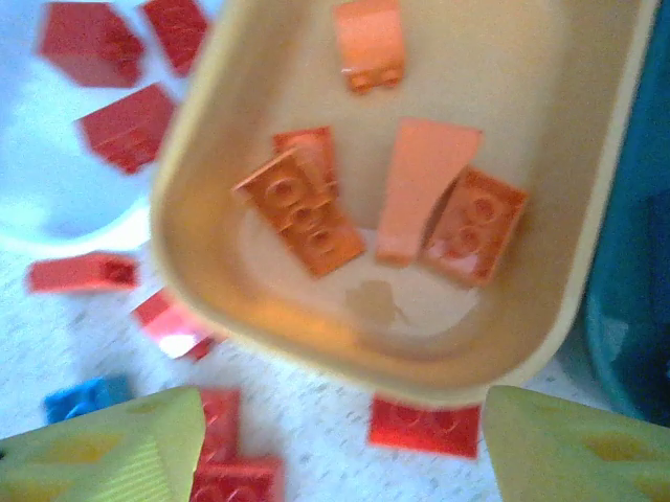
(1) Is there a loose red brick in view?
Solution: yep
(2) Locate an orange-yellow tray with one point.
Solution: (188, 226)
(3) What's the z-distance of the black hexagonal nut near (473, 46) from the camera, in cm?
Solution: I'd need a view that shows the black hexagonal nut, and this one doesn't.
